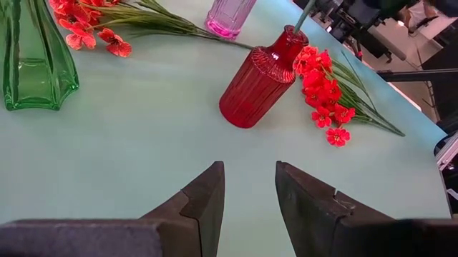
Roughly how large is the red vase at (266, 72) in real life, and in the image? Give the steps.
True span ≈ 12.8 cm
Opposite edges: (226, 118), (302, 32)
Span in pixels = √((302 - 226)² + (118 - 32)²) = 115 px
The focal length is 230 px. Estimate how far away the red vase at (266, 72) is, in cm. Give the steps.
Distance = focal length · true span / span in pixels = 230 · 12.8 / 115 = 25.6 cm
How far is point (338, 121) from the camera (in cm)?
40.4
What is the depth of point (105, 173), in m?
0.192
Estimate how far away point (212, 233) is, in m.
0.074
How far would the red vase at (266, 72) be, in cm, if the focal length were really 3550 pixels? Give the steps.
Distance = focal length · true span / span in pixels = 3550 · 12.8 / 115 = 395.1 cm
